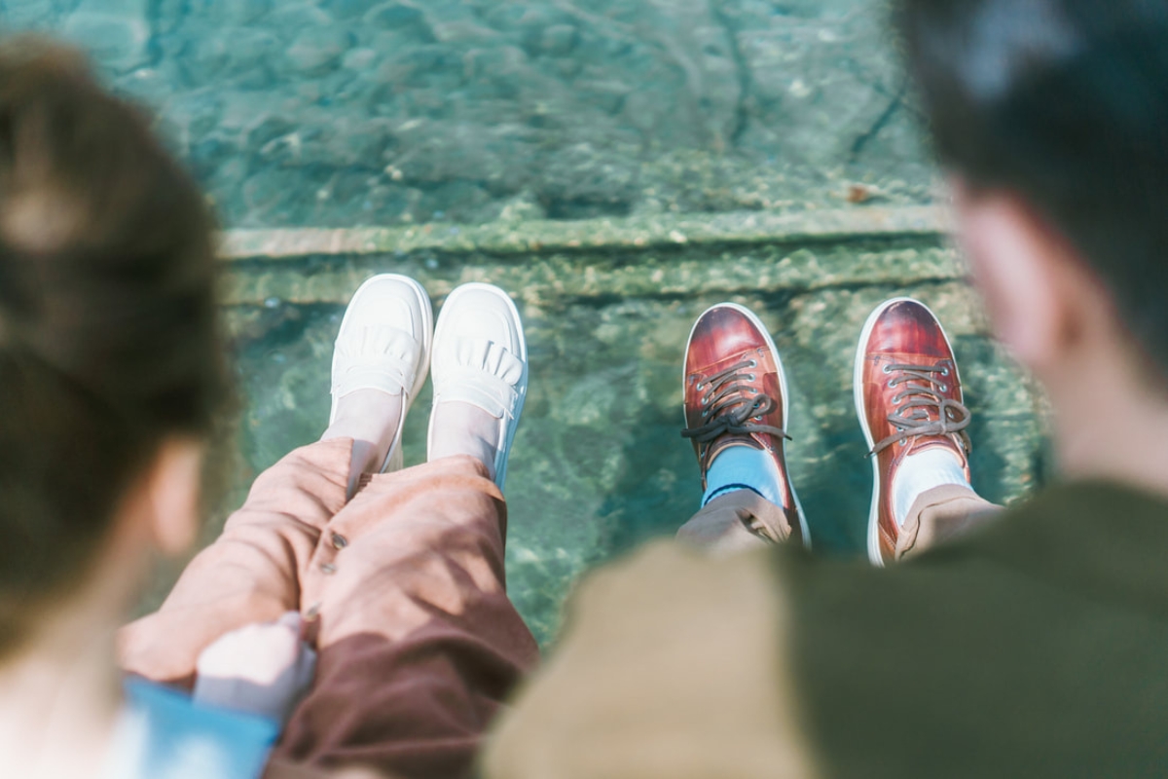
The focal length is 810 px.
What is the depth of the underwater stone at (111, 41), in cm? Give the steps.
Endpoints: (62, 31), (150, 32)
True size: about 31.6 cm
Size in the image = sqrt((150 - 62)^2 + (32 - 31)^2) = 88 px
Depth = focal length * true size / size in the image = 810 * 31.6 / 88 = 290.9 cm
